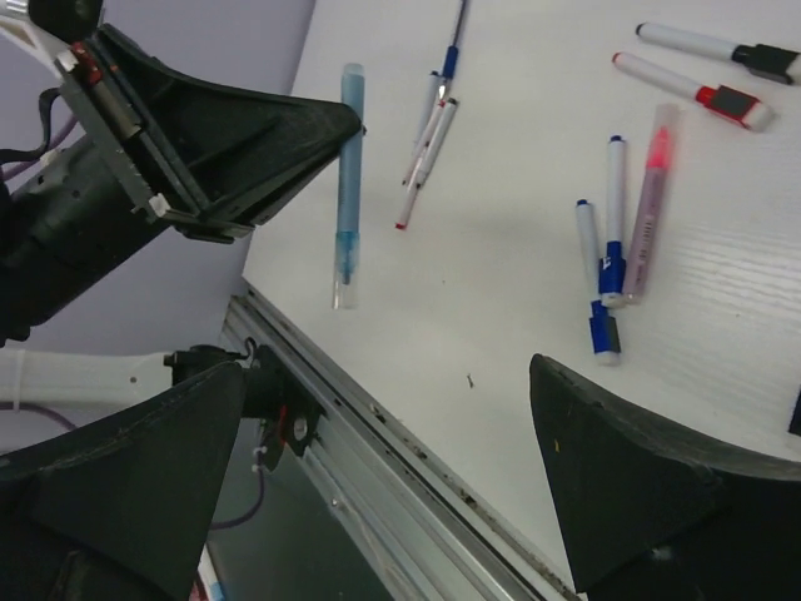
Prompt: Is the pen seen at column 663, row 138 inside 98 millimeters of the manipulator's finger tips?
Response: No

